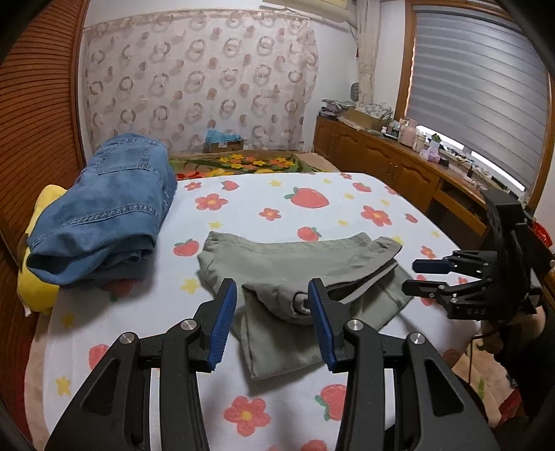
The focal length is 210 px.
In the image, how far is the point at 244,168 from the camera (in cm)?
115.0

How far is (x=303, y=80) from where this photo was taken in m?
1.690

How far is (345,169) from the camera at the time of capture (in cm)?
174.2

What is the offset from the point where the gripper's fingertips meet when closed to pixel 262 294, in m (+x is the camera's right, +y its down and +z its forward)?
(-0.006, 0.010, 0.022)

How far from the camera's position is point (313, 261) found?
0.235 meters

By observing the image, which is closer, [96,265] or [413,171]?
[96,265]

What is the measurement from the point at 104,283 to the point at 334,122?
81.91 inches

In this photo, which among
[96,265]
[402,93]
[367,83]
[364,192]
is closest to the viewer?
[96,265]

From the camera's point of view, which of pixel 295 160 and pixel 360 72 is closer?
pixel 295 160

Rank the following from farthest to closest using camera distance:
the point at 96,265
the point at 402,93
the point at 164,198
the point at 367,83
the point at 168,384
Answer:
the point at 367,83
the point at 402,93
the point at 164,198
the point at 96,265
the point at 168,384

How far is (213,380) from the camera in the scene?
0.433ft

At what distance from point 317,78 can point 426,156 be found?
135.2 centimetres

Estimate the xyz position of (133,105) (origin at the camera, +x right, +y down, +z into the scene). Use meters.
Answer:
(-1.225, -1.127, 1.339)

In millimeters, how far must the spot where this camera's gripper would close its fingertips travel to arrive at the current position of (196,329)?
64

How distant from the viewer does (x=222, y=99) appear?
159.2cm

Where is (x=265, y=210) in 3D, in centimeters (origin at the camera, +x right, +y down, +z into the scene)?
(-1.0, -3.4, 32.9)

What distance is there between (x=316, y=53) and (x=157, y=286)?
235.0 centimetres

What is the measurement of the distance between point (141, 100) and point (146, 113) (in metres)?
0.143

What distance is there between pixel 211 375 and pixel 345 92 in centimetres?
254.9

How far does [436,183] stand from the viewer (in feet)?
3.240

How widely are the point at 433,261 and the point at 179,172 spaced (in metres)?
1.139

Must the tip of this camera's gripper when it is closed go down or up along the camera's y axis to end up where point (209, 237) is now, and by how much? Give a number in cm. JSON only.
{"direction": "up", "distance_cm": 2.9}

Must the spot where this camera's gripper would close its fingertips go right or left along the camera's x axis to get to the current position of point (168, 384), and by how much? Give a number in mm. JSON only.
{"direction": "left", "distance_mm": 31}

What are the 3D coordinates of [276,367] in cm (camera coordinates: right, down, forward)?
(0.3, 9.6, 13.1)

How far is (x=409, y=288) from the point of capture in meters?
0.174

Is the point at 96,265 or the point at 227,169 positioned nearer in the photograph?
the point at 96,265

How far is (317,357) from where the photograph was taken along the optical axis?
144 mm
